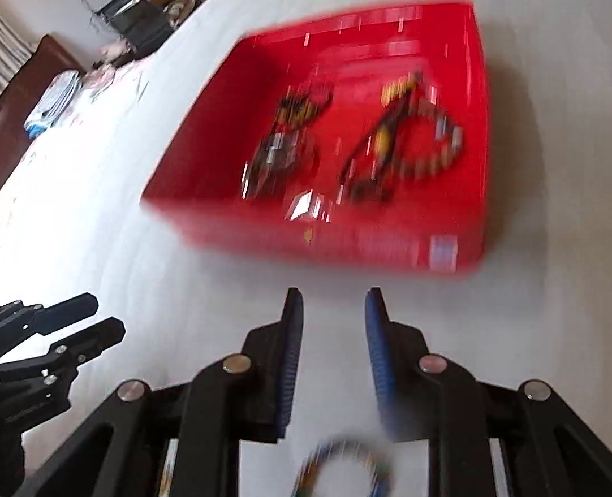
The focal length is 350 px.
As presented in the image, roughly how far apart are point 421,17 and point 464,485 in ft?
1.098

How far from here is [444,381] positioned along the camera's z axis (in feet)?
0.230

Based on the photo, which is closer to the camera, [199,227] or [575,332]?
[575,332]

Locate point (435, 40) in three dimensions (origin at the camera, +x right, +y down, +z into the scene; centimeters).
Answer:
(12.1, -19.5, 26.8)

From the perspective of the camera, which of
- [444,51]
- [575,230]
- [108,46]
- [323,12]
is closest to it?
[575,230]

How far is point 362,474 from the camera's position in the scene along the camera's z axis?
17.1 centimetres

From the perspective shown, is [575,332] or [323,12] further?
[323,12]

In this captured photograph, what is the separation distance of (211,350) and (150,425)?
0.617ft

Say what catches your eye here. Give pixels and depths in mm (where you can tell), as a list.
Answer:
- multicoloured bead bracelet (343,489)
- red tray (376,246): 185 mm

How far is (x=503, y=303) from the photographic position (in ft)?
0.594

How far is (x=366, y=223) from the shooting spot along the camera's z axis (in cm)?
16.7

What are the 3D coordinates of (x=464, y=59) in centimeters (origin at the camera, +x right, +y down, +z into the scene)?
(15.1, -18.0, 27.2)

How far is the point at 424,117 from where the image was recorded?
0.261 meters

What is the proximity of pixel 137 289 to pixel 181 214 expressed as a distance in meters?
0.132

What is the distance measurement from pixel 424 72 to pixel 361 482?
1.113 ft

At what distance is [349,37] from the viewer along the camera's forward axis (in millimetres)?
298

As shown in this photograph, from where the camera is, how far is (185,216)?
0.232 metres

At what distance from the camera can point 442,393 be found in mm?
67
